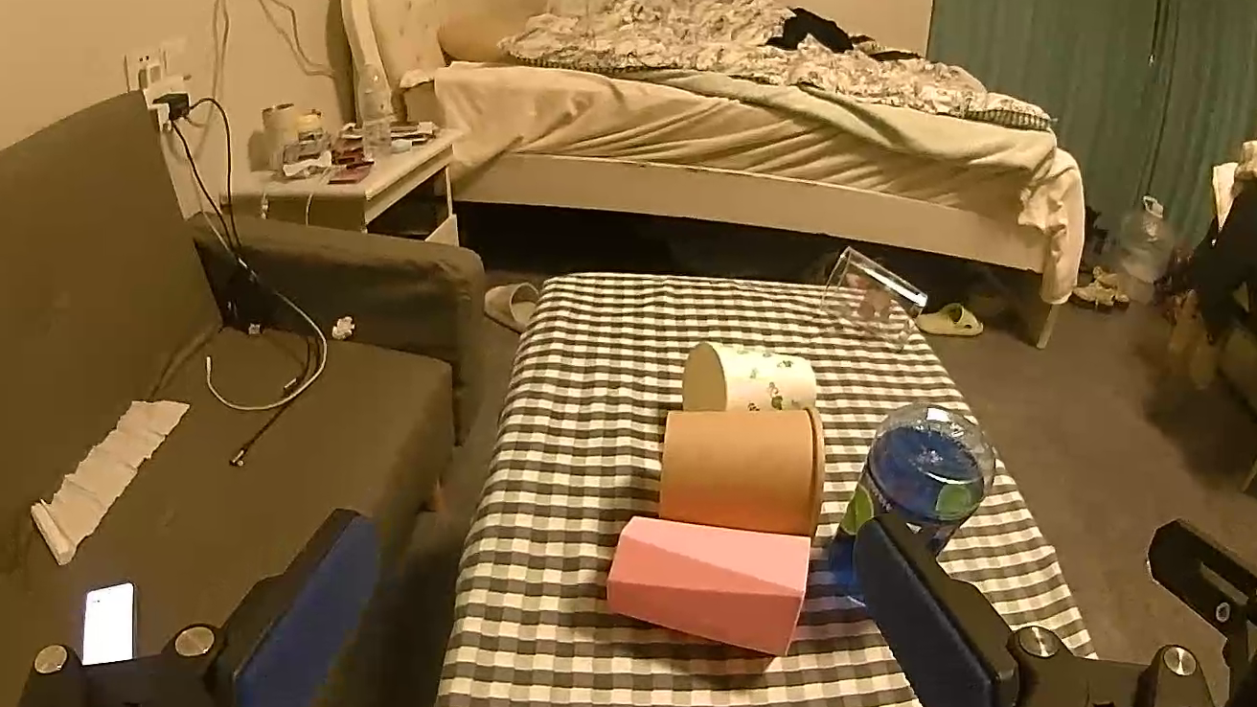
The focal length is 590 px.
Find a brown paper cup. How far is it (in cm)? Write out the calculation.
Position in the image: (742, 469)
Edges: (661, 462), (822, 475)
Apparent size = √((822 - 661)² + (475 - 462)²) = 162 px
Actual size ≈ 8.8 cm
Distance = focal length × actual size / apparent size = 590 × 8.8 / 162 = 32.0 cm
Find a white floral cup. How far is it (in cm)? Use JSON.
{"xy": [752, 376], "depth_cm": 39.1}
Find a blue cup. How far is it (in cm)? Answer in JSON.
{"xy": [919, 480], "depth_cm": 26.1}
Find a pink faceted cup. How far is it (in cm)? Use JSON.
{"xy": [707, 583], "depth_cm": 26.3}
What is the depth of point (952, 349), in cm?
149.3
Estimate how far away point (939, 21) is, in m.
2.31
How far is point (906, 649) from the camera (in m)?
0.08
